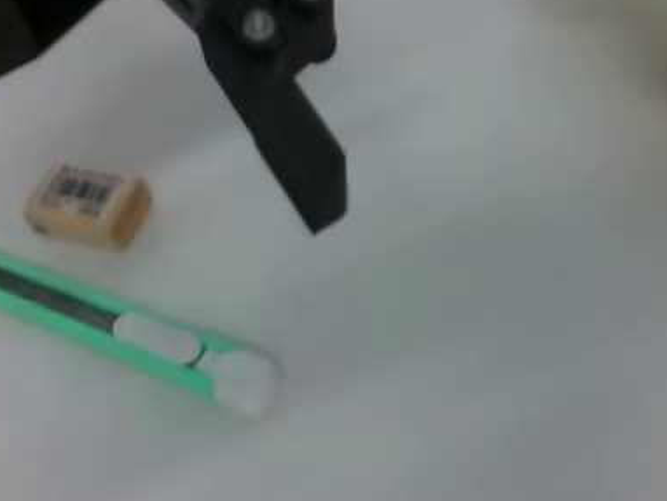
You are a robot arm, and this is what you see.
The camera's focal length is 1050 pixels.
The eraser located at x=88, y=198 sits 324 mm from the camera.
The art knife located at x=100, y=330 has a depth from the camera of 299 mm.
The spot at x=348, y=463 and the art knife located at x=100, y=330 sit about 82 mm from each other.
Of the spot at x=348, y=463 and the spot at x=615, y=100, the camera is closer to the spot at x=348, y=463.
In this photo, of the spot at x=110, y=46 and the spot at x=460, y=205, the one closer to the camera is the spot at x=460, y=205.
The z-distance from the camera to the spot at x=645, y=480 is 246 mm.
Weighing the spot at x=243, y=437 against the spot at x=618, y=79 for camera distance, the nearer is the spot at x=243, y=437.
